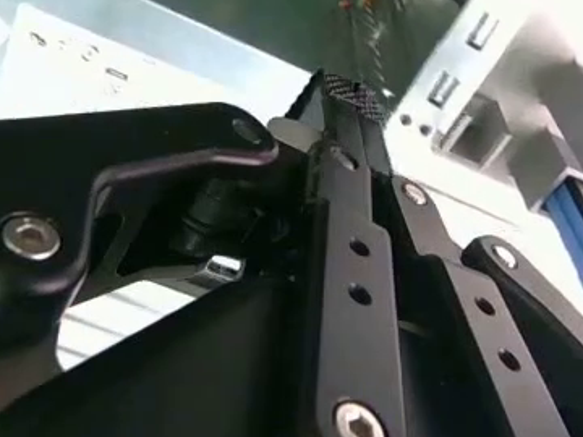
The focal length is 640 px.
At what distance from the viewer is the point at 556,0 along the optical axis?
33.9 centimetres

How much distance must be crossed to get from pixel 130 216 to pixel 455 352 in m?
0.052

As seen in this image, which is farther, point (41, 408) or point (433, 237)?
point (433, 237)

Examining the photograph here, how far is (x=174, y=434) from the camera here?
0.069m

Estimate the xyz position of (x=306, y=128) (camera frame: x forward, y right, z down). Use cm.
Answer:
(14.4, 0.4, -2.0)

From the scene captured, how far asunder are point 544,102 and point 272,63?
0.231 m

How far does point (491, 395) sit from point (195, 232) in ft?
0.179

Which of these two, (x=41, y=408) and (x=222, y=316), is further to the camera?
(x=222, y=316)

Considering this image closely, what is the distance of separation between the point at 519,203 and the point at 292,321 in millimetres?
377

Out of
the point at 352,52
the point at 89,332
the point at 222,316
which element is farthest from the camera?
the point at 89,332

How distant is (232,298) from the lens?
0.297ft

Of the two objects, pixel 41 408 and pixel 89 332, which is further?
pixel 89 332

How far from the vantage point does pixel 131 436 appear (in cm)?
6.7

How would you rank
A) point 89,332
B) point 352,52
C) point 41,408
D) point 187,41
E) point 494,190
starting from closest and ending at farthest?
point 41,408
point 187,41
point 352,52
point 494,190
point 89,332

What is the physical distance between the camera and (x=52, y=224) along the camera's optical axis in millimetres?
78

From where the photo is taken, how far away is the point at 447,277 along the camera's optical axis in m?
0.102

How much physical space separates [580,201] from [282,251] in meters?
0.293

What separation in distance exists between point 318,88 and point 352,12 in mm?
125

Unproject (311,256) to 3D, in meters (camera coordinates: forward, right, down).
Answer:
(0.094, 0.003, 0.005)

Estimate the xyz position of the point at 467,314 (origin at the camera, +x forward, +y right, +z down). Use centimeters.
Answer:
(9.4, 2.5, 1.4)

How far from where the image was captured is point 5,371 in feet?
0.237

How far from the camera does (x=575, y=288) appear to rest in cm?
48.0

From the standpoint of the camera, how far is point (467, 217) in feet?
1.453
